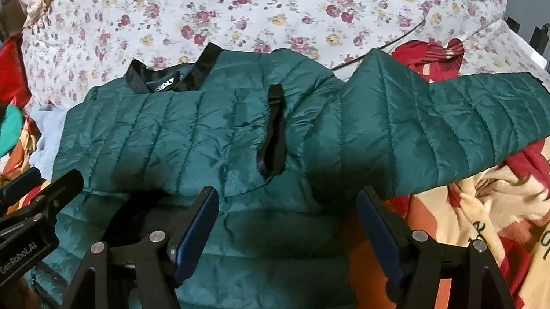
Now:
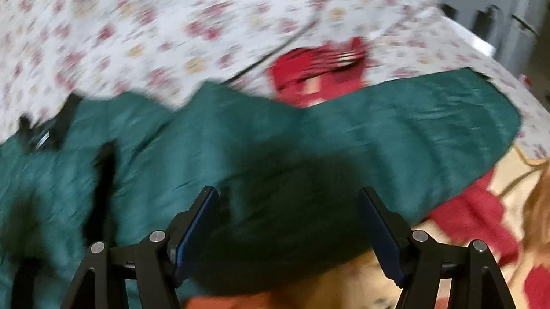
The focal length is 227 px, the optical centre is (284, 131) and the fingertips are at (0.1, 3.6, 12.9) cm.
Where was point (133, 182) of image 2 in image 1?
[311, 117]
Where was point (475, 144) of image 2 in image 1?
[533, 120]
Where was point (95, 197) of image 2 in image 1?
[272, 126]
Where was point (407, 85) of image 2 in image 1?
[489, 77]
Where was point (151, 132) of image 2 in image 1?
[316, 83]
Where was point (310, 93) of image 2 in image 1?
[426, 75]
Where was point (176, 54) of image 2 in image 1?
[317, 28]
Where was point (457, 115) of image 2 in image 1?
[522, 100]
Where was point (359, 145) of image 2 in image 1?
[468, 109]
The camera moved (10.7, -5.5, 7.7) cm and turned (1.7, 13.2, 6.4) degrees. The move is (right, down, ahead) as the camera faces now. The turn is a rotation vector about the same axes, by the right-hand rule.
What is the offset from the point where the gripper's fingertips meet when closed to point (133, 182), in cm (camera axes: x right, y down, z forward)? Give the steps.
Same point in image 1: (311, 117)
Lens distortion: too large to triangulate
Depth by eye ~ 16.0 cm
Right of the camera ~ -13.0 cm
Down from the camera ~ 4.4 cm
From the fingertips = (right, down, depth) - fingertips = (-13.0, 4.4, 16.0) - (0.1, 3.6, 12.9) = (-13.1, 0.8, 3.1) cm
If I closed now, would that point be between the fingertips? no
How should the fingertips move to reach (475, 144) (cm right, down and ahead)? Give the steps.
Same point in image 1: (533, 120)
Lens distortion: too large to triangulate
Depth by eye ~ 16.1 cm
Right of the camera ~ 18.5 cm
Down from the camera ~ 1.2 cm
From the fingertips = (right, down, depth) - fingertips = (18.5, 1.2, 16.1) - (0.1, 3.6, 12.9) = (18.4, -2.4, 3.2) cm
If I closed now, would that point be between the fingertips? no
